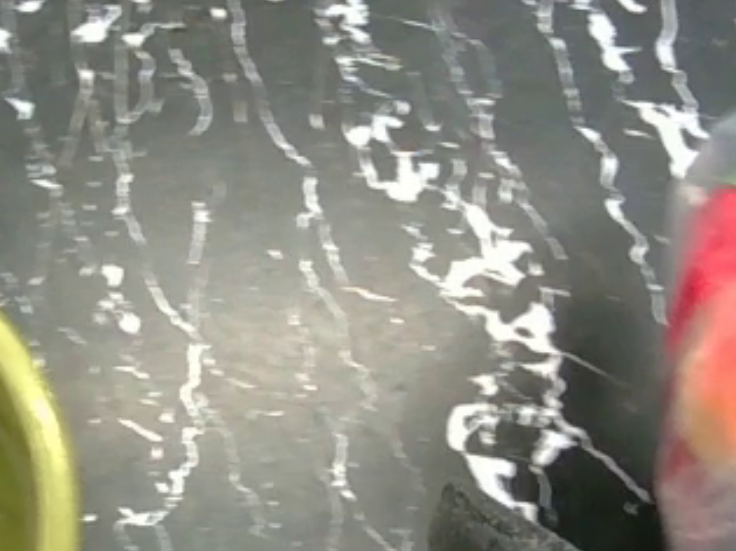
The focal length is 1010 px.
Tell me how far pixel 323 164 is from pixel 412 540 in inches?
6.46

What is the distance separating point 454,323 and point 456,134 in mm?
85

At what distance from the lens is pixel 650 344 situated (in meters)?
0.46

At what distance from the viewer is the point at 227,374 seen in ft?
1.36

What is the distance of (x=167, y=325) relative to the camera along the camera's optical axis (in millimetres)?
413

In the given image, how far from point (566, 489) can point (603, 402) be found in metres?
0.04

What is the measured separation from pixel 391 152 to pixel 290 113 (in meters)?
0.05

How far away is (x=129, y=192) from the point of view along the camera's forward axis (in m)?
0.42

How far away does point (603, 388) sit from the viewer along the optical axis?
45.3cm

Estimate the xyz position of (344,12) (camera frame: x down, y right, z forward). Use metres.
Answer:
(-0.116, -0.012, 0.466)

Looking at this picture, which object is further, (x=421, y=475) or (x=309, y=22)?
(x=309, y=22)

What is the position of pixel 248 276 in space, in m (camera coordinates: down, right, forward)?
(0.001, -0.051, 0.427)

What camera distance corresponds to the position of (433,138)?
1.515 ft

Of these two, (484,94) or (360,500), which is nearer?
(360,500)

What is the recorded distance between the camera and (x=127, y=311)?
16.17 inches

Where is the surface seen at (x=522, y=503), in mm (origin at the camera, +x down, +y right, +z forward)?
(96, 63, 432)

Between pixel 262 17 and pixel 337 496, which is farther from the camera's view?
pixel 262 17

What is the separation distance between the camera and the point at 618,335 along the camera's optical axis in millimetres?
461

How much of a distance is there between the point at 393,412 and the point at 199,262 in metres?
0.10

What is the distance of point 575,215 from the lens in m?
0.47

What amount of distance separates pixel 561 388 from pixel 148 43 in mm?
232
